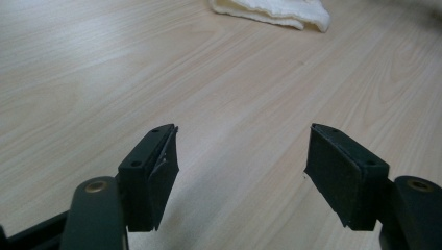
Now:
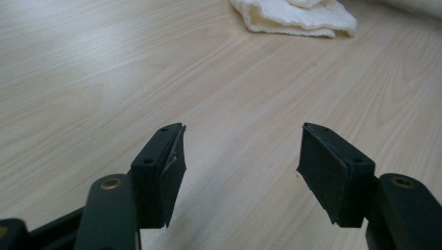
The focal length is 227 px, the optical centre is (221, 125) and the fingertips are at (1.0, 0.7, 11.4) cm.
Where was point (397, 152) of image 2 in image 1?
[382, 155]
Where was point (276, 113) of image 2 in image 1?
[260, 114]
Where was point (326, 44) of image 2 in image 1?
[316, 41]
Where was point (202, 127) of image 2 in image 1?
[183, 128]
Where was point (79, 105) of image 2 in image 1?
[52, 105]
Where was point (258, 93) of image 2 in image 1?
[241, 93]
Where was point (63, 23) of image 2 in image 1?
[39, 16]
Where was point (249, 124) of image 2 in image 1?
[231, 125]
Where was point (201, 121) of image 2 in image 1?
[182, 122]
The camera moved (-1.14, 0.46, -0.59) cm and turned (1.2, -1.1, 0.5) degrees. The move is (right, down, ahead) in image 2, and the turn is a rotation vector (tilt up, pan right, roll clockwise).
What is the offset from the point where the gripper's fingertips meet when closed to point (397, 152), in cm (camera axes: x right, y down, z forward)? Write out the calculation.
Same point in image 1: (382, 155)
Lens distortion: small
With the camera's turn undone = (382, 155) rotated by (-1.2, 1.1, -0.5) degrees = (389, 159)
Shift in x = 389 - 397 = -8 px, too small to triangulate
Estimated depth ≈ 18.0 cm
Right of the camera ≈ 14.2 cm
Down from the camera ≈ 2.2 cm
Offset = (right, down, depth) - fingertips = (14.2, 2.2, 18.0) - (1.0, 0.7, 11.4) = (13.2, 1.5, 6.6) cm
Between the fingers? no
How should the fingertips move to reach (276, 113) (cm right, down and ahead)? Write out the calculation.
Same point in image 1: (260, 114)
Lens distortion: small
With the camera's turn undone = (260, 114) rotated by (-1.2, 1.1, -0.5) degrees = (264, 118)
Shift in x = 264 - 276 = -12 px
Pixels from centre = 264 - 221 = 43 px
Depth = (focal length × move right - pixels from centre × move ahead) / shift = (227 × (-1.14) - 43 × (-0.59)) / (-12) = (-258.78 - (-25.37)) / (-12) = -233.41 / (-12) = 19.5 cm
Right of the camera = (x - centre x) × depth / focal length = (276 - 221) × 19.5 / 227 = 4.7 cm
Down from the camera = (y - centre y) × depth / focal length = (113 - 125) × 19.5 / 227 = -1.0 cm
Offset = (right, down, depth) - fingertips = (4.7, -1.0, 19.5) - (1.0, 0.7, 11.4) = (3.7, -1.7, 8.1) cm
Between the fingers? no
